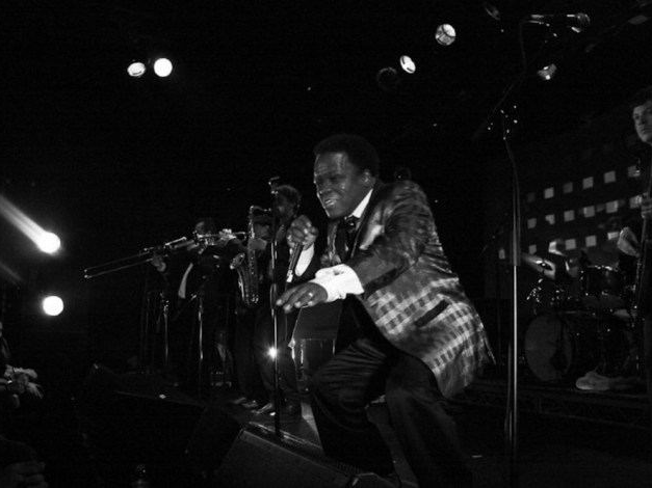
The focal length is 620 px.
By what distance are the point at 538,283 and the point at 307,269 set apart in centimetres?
482

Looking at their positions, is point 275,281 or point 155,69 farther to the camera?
point 155,69

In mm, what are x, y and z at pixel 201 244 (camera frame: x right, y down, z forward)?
(-1582, 7, 7844)

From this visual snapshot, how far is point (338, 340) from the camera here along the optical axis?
3.36m

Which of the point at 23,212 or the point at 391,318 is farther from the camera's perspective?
the point at 23,212

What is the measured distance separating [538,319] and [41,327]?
8.47m

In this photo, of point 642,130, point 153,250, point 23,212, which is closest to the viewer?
point 642,130

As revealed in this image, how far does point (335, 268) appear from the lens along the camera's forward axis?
8.30 feet

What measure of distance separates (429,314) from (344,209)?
0.72 metres

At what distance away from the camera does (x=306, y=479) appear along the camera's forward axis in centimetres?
222

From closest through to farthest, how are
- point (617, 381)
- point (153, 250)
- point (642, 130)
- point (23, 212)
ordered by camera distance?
1. point (642, 130)
2. point (617, 381)
3. point (153, 250)
4. point (23, 212)

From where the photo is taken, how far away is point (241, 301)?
6419 mm

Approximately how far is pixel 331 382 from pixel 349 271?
718 millimetres

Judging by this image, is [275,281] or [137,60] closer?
[275,281]

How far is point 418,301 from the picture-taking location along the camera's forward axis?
2.73m

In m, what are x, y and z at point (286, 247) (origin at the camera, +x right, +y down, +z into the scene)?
(-0.39, 0.04, 6.18)

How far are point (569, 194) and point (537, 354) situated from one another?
3.31 meters

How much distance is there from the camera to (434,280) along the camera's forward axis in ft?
9.24

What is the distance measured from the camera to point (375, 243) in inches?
104

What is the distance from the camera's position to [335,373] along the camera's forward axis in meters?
3.01

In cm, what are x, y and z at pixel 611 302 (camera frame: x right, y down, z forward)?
(319, 66, 699)

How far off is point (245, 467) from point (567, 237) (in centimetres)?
894

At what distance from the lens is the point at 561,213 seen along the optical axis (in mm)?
10532
